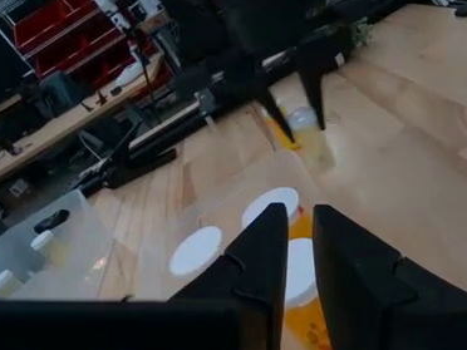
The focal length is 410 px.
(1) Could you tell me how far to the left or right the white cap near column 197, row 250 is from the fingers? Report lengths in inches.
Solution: left: 2.4 in
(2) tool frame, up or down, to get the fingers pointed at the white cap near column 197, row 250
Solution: down
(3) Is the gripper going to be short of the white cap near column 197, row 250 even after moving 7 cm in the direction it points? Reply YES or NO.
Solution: YES
